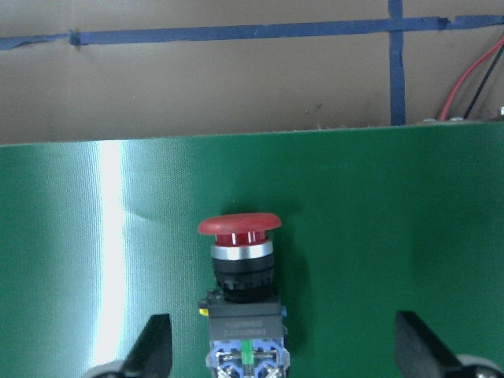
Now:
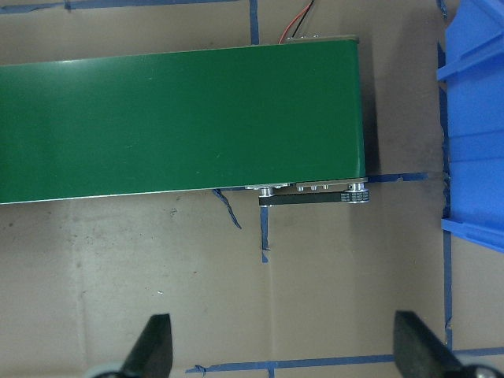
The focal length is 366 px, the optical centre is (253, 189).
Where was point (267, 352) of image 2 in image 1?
out of view
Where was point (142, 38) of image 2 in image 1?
[198, 94]
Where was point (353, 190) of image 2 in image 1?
out of view
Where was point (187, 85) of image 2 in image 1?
[294, 199]
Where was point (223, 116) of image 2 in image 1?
[367, 267]
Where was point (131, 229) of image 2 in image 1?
out of view
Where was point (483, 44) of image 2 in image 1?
out of view
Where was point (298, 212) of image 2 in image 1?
out of view
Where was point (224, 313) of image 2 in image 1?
out of view
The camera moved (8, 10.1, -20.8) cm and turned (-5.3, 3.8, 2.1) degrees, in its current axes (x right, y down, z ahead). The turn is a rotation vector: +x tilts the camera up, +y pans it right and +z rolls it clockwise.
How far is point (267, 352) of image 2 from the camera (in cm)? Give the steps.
Match in image 1: out of view, so can't triangulate
Estimated depth ≈ 48.7 cm
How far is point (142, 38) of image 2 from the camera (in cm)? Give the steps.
Match in image 1: (198, 94)
Lens distortion: small
With the camera's turn undone = (198, 94) rotated by (5.3, -3.8, -2.1) degrees = (167, 58)
Shift in x = 167 - 142 = 25 px
Pixels from centre = 167 - 253 = -86 px
Depth = (focal length · move right - pixels from centre · move ahead) / shift = (366 · 8 - (-86) · (-20.8)) / 25 = (2928 - 1788.8) / 25 = 1139.2 / 25 = 45.6 cm
